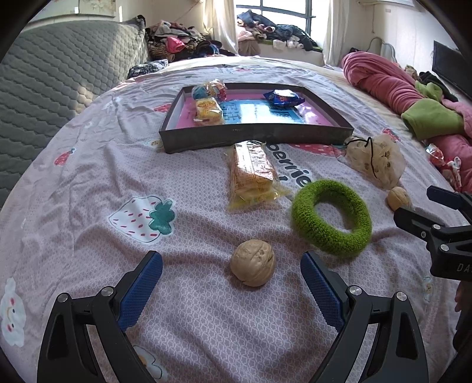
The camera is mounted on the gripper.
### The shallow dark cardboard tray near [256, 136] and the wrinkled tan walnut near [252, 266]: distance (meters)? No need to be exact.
Estimated: 0.18 m.

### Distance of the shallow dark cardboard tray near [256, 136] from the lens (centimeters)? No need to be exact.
Its depth is about 24 cm.

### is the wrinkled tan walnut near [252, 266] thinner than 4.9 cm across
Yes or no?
yes

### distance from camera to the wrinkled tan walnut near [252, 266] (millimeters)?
Close to 111 mm.

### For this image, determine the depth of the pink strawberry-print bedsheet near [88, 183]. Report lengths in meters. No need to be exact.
0.19 m.

